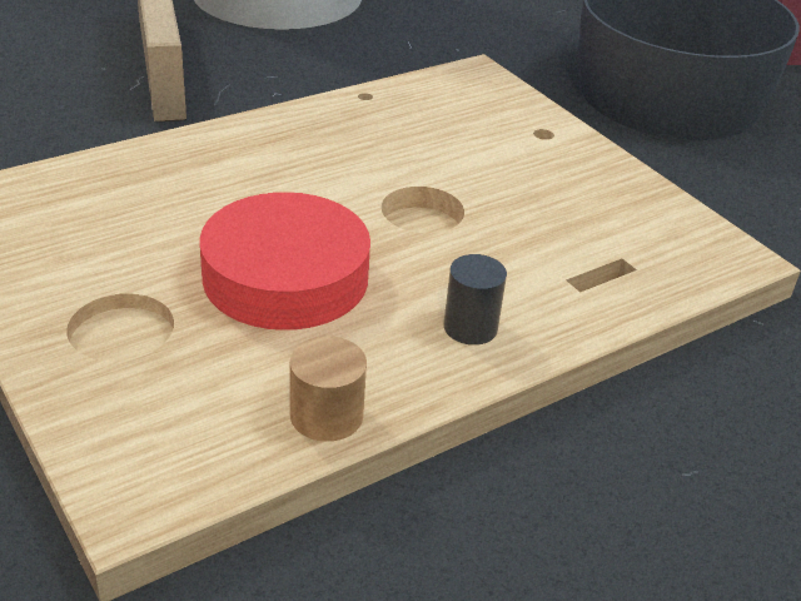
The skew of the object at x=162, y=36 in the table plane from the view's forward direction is 17°.
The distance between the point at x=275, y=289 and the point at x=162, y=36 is 12.7cm.
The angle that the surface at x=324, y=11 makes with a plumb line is 0°.
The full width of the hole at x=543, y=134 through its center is 0.7cm.
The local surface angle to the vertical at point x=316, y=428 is 0°.
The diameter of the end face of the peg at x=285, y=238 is 4.3cm.
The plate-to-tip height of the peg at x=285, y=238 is 1.2cm.
